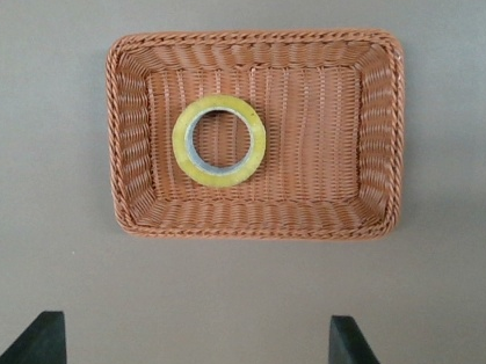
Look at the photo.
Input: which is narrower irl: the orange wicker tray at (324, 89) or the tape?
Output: the tape
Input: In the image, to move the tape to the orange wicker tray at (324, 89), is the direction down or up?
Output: up
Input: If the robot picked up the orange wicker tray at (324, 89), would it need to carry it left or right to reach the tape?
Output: left
